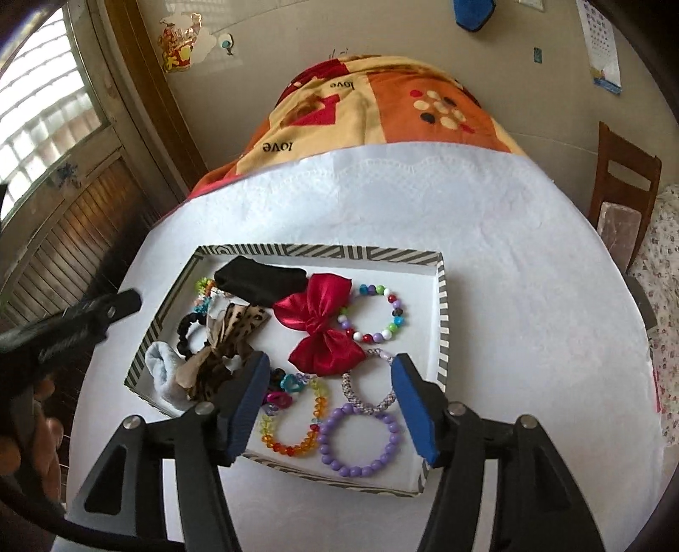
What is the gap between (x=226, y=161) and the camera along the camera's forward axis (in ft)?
2.333

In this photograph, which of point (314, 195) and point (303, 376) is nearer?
point (303, 376)

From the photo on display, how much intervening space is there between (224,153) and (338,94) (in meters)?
0.424

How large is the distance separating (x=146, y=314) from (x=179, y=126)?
0.598 metres

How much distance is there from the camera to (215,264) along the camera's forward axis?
36.6 centimetres

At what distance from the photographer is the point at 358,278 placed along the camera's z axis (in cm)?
29.6

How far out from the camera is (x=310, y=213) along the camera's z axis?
34.5 cm

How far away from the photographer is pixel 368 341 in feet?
0.798

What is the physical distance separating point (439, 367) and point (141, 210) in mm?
738

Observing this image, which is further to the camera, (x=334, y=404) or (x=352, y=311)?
(x=352, y=311)

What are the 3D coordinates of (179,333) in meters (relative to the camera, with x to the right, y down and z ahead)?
(-0.185, 0.054, 0.283)

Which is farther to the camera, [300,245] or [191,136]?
[191,136]

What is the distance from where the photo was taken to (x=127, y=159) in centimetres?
45.5

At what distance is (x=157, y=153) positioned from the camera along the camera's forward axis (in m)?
0.550

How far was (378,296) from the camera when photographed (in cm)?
27.7

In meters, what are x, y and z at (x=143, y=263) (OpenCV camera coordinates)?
(-0.362, -0.051, 0.416)

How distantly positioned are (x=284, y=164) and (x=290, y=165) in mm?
12
